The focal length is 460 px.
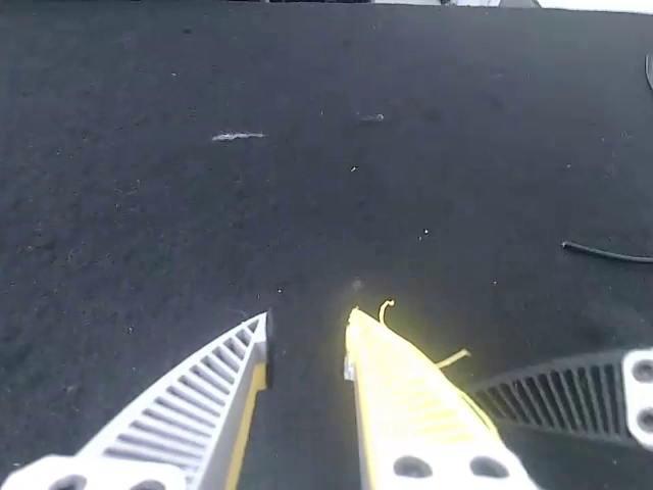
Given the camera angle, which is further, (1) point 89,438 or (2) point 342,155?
(2) point 342,155

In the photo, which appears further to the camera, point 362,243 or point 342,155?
point 342,155

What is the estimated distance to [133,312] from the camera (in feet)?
0.725

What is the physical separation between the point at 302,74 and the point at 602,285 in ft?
0.770

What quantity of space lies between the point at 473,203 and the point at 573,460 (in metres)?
0.142

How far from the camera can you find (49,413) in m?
0.193

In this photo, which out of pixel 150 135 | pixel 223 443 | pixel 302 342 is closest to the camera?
pixel 223 443

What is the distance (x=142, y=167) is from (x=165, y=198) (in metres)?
0.028

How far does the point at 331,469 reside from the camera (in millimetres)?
191

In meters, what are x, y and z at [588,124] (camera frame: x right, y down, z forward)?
(0.191, -0.079, 0.326)

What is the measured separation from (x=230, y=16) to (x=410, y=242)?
0.800 ft

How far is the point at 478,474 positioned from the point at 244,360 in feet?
0.163

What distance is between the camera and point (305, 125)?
307 mm

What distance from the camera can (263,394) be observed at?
0.205 metres

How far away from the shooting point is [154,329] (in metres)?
0.218

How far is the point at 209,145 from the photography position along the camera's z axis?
0.289 meters

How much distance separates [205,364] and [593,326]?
0.214m

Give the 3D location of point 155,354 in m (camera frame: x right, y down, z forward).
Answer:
(-0.072, 0.053, 0.211)

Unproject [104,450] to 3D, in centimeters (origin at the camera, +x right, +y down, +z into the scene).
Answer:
(-3.4, 3.4, 7.5)

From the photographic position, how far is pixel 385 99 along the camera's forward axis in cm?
32.8

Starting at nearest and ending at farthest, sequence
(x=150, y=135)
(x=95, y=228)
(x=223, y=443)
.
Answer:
1. (x=223, y=443)
2. (x=95, y=228)
3. (x=150, y=135)

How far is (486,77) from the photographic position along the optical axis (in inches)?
13.79

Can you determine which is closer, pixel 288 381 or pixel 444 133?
pixel 288 381
